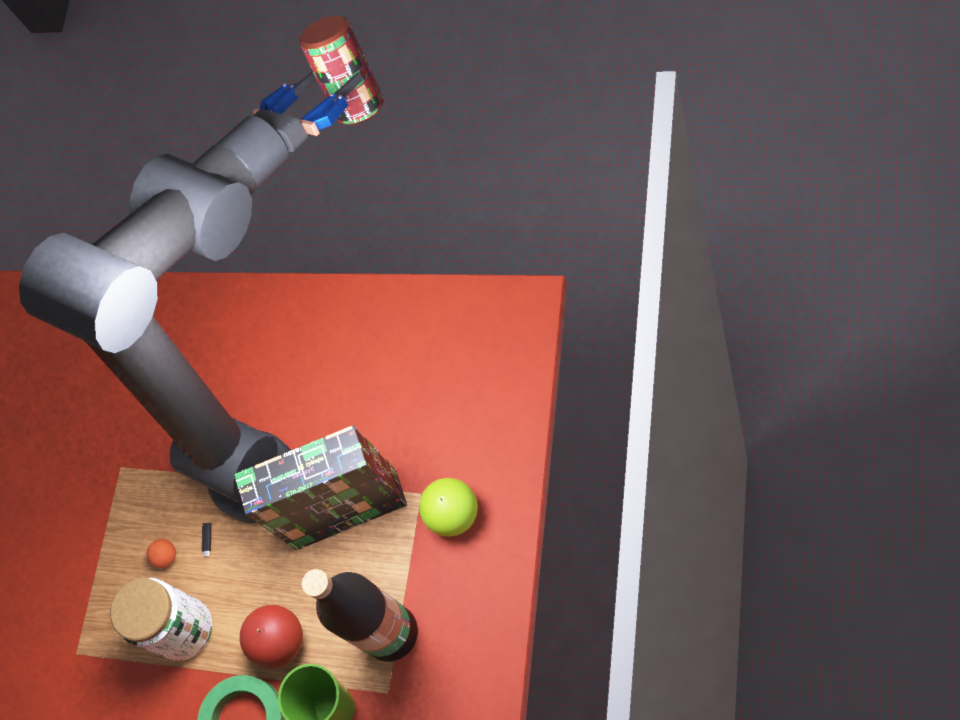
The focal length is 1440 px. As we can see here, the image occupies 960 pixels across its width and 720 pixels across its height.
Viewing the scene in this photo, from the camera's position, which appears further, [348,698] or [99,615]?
[99,615]

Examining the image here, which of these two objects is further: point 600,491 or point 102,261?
point 600,491

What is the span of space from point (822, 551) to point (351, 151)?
1347mm

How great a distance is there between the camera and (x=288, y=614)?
73.56 inches

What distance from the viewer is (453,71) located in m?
3.233

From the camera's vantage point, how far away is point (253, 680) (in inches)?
74.01

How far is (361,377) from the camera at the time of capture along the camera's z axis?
2029 millimetres

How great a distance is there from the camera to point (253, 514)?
70.59 inches

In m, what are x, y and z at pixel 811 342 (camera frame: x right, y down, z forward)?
(0.647, -0.034, 2.820)

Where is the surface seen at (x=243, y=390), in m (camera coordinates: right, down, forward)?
(-0.338, 0.044, 2.063)

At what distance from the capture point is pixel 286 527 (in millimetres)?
1868

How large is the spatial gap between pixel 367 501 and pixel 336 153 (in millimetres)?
1500

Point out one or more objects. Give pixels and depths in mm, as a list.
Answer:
- plug [206,538]: 1985 mm
- box [321,488]: 1791 mm

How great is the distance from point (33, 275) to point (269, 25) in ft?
6.677

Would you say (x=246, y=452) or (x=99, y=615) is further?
(x=99, y=615)

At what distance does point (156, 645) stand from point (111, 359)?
0.448 metres

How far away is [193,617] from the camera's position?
1881mm

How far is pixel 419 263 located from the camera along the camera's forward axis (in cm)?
307.7
